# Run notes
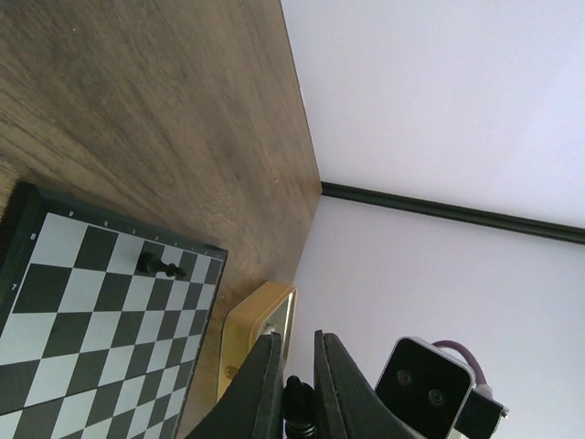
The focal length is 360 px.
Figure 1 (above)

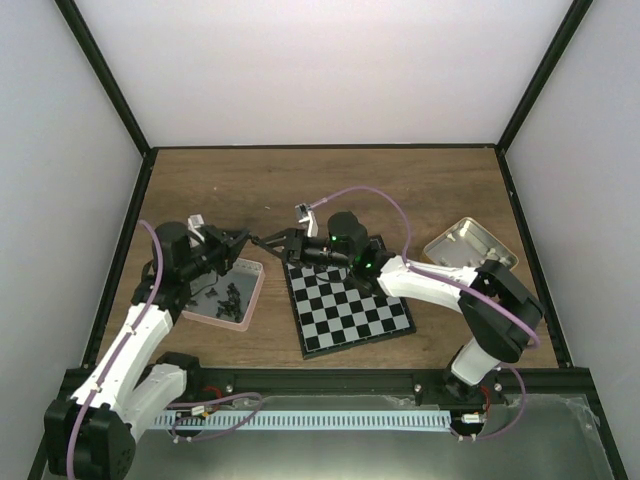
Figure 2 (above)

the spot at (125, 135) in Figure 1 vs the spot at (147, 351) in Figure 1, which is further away spot at (147, 351) in Figure 1
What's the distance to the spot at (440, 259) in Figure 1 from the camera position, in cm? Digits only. 88.6
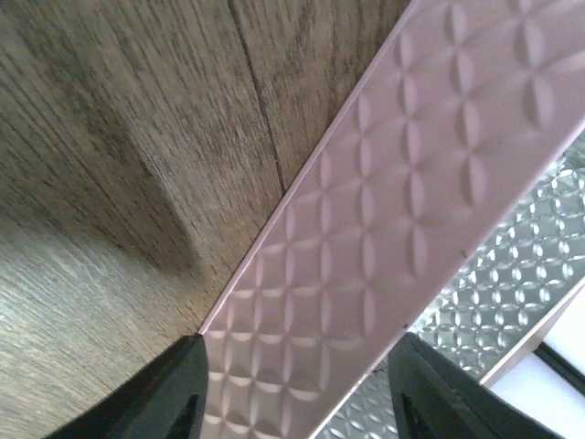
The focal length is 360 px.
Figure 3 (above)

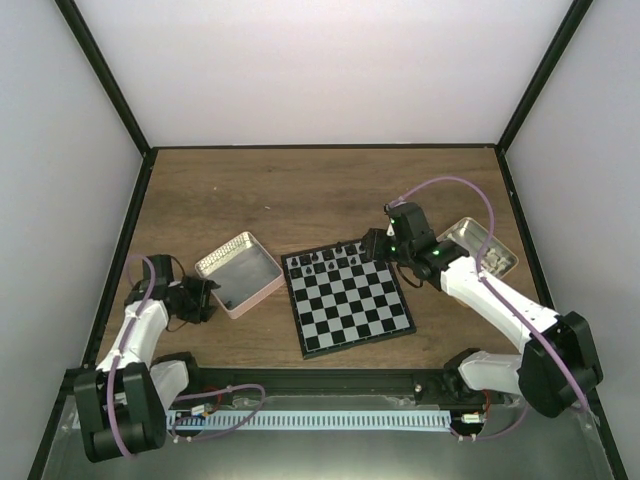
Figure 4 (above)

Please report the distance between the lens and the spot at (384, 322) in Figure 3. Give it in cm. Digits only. 7.9
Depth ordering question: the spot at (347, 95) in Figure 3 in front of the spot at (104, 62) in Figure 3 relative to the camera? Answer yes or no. no
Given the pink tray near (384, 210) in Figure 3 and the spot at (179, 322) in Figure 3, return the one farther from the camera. spot at (179, 322) in Figure 3
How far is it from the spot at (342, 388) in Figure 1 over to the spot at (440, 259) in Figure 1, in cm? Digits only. 89.7
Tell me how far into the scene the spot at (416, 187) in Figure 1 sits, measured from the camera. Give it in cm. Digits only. 89.4
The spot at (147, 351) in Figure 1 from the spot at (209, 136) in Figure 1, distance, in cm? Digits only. 23.8
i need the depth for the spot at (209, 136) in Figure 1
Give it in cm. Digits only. 41.0
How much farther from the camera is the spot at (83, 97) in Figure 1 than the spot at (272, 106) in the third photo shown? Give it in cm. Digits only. 16.4
